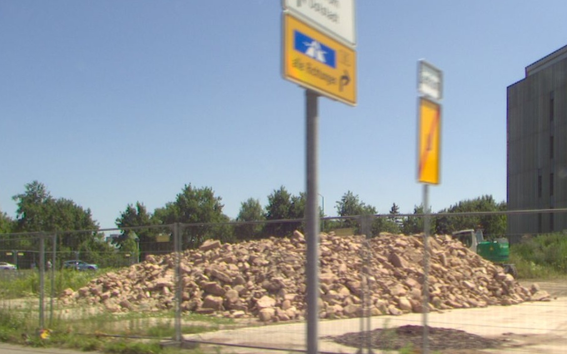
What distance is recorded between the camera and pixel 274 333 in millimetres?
12213

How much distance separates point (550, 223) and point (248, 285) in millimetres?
63585

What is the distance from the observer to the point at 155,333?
38.4ft

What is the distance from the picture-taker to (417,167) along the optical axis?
255 inches

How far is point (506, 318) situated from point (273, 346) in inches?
291

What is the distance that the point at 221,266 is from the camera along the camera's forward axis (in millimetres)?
18917

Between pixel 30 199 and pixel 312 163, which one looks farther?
pixel 30 199

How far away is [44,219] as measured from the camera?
2926 inches

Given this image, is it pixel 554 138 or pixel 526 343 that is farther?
pixel 554 138

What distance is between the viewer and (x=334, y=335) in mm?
11625

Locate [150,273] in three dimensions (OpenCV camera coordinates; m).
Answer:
(-4.85, 3.44, 22.67)

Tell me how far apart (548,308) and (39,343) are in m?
13.8

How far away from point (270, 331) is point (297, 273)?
4714mm

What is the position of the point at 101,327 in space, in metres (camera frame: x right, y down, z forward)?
(-3.37, 2.70, 11.45)

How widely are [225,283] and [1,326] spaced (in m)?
6.41

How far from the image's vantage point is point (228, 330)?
12741 mm

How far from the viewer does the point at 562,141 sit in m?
70.0

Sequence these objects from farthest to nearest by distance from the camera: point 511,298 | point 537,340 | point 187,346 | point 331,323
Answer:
point 511,298 → point 331,323 → point 537,340 → point 187,346

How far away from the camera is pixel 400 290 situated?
17.2 m

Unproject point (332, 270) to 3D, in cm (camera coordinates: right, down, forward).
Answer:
(137, 253, 1706)

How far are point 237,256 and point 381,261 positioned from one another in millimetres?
4585

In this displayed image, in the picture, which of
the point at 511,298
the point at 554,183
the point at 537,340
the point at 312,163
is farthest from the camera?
the point at 554,183

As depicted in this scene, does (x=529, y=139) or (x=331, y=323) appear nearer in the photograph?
(x=331, y=323)
